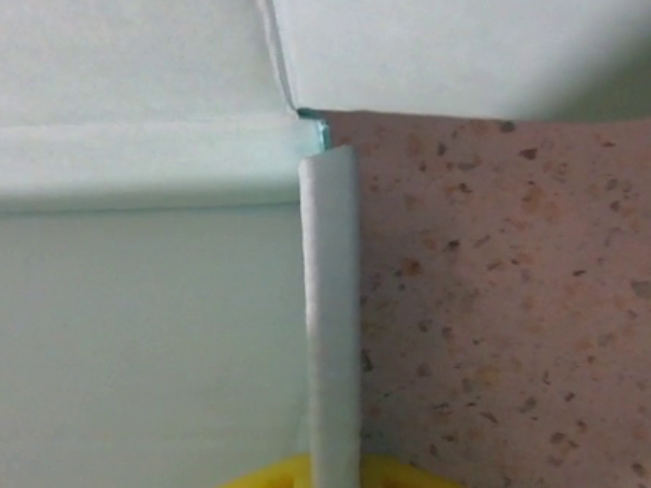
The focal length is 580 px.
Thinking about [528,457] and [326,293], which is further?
[528,457]

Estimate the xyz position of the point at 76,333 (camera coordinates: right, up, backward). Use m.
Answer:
(-0.048, -0.017, -0.112)

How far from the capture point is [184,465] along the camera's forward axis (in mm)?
110

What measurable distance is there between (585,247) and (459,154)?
29mm

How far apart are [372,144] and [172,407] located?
63 millimetres

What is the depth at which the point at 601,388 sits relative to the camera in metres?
0.104

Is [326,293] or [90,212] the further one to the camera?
[90,212]

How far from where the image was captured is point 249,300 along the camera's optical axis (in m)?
0.109

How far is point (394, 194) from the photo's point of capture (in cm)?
11.0

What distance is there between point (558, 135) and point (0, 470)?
0.413ft

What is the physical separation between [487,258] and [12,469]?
3.98 inches

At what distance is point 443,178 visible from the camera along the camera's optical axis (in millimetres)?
110

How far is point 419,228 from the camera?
109mm

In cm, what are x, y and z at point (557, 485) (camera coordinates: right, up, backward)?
(4.3, -4.4, -10.3)

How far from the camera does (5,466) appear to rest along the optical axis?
0.112 m

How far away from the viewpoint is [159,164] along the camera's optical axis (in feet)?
0.330

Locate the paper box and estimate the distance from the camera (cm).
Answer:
(332, 337), 6.4 cm

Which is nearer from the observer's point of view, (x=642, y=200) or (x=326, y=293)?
(x=326, y=293)
